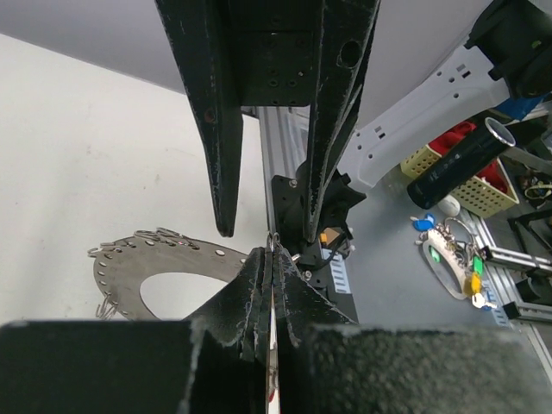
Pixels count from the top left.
[request] Tell me how wide the black cylinder seen at [488, 140] is. I need it in cm. Answer in a sentence.
[reply] It's about 6.4 cm across.
[request] Guess how far the green tag seen at [478, 267] is from the lens. I need it in cm. Tell me briefly.
[reply] Looks like 74.7 cm.
[request] Please tell me the depth of the black cylinder seen at [488, 140] as seen from the camera. I need it in cm. Answer in a sentence.
[reply] It's roughly 66.4 cm from the lens.
